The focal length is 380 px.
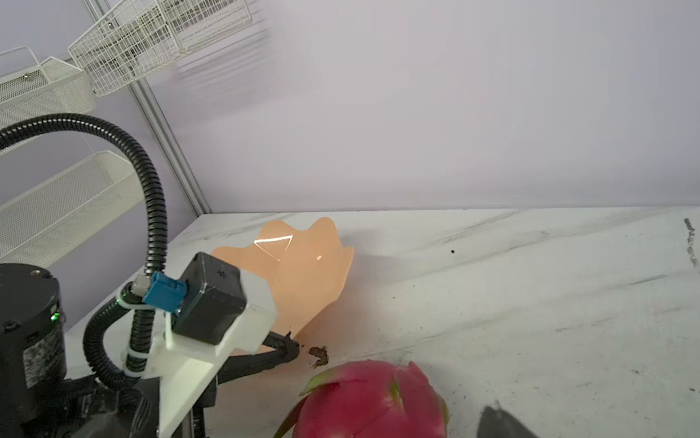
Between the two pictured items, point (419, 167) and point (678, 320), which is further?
point (419, 167)

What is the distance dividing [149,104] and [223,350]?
783mm

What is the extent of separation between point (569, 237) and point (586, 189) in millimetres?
88

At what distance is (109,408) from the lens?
189 millimetres

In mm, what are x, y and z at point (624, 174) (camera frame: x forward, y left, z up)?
(487, -308, 49)

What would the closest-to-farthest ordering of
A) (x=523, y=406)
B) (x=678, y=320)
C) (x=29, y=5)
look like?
(x=523, y=406)
(x=678, y=320)
(x=29, y=5)

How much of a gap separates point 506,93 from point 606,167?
13.9cm

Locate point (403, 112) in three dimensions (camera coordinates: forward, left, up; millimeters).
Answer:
(562, -72, 144)

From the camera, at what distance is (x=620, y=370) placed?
1.073 ft

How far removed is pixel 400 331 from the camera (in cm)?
41.5

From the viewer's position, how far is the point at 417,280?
47.3 cm

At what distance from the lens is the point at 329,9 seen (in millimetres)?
527

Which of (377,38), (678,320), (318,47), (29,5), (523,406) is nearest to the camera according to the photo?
(523,406)

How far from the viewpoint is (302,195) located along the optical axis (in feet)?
2.445

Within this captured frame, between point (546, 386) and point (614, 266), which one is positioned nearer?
point (546, 386)

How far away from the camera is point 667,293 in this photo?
14.59 inches

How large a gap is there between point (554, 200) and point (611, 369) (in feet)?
0.830

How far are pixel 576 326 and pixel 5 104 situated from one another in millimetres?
732

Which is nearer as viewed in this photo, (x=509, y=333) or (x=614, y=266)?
(x=509, y=333)

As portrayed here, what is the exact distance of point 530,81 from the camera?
474mm

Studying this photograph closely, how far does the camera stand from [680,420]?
0.952 ft

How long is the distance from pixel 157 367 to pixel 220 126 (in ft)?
2.097

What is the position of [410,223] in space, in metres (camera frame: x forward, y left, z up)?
(0.578, -0.083, -0.005)
